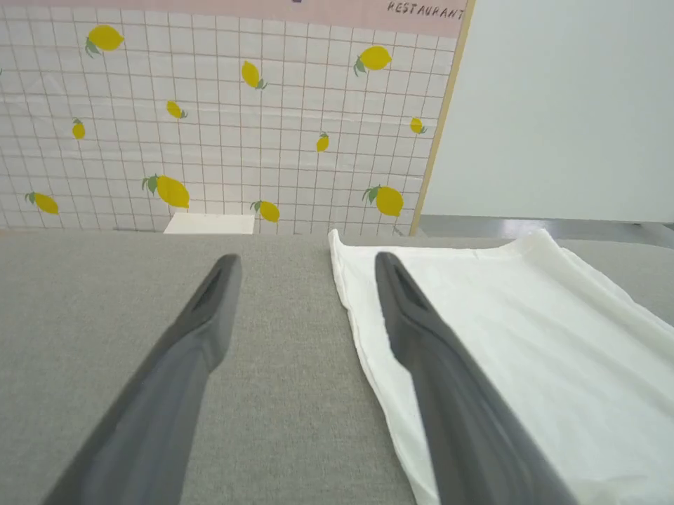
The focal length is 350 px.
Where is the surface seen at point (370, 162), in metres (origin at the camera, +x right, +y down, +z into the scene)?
(0.087, -0.241, 0.921)

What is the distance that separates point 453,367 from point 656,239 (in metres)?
1.913

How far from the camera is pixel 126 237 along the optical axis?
1.311 ft

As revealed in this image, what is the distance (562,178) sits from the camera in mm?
1261

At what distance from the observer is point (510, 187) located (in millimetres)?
1246

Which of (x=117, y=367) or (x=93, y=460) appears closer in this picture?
(x=93, y=460)

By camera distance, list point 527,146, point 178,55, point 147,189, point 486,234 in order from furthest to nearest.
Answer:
point 486,234 → point 527,146 → point 147,189 → point 178,55

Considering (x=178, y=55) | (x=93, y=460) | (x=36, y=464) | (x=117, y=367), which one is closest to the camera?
(x=93, y=460)

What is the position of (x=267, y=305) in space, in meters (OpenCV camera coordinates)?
(-0.066, 0.049, 0.320)

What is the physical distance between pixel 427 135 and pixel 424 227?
46.0cm

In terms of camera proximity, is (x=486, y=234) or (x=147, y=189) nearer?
(x=147, y=189)

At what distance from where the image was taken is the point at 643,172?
1306 mm

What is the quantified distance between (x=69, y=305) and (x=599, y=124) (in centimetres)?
148.2

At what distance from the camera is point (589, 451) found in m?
0.244

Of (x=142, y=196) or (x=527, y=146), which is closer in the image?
(x=142, y=196)

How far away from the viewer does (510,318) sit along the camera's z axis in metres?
0.347

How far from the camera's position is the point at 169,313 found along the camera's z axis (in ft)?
0.963

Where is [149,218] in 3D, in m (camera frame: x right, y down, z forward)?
(-0.524, -0.096, 0.905)

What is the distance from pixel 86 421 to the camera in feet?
0.674

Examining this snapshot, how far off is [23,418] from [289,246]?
0.955ft

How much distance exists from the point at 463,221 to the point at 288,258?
41.31 inches

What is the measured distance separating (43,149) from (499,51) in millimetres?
1251

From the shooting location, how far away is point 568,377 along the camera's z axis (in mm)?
294
